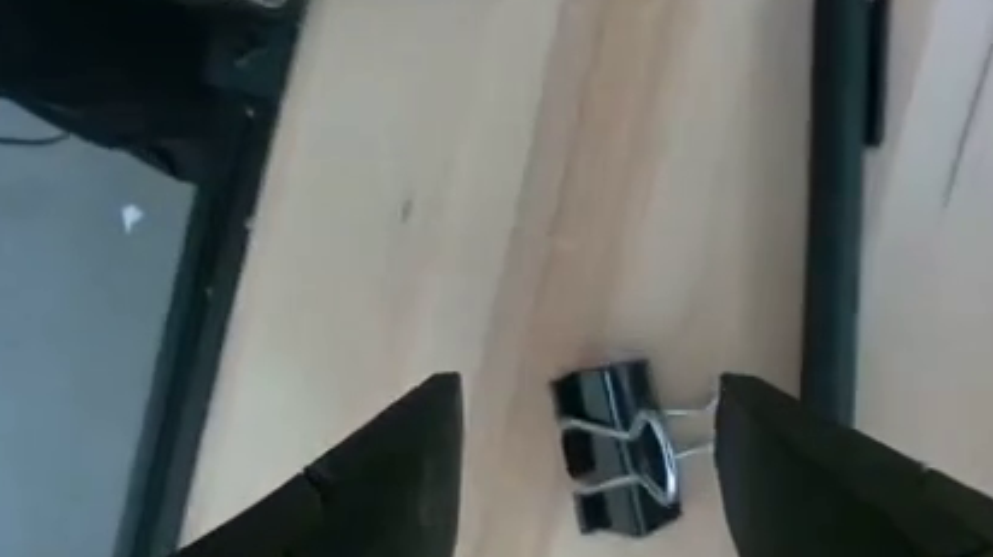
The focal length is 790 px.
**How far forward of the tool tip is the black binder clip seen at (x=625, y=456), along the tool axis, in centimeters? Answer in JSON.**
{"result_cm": 3.7}

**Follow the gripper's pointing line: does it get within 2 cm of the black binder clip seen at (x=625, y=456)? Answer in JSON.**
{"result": false}

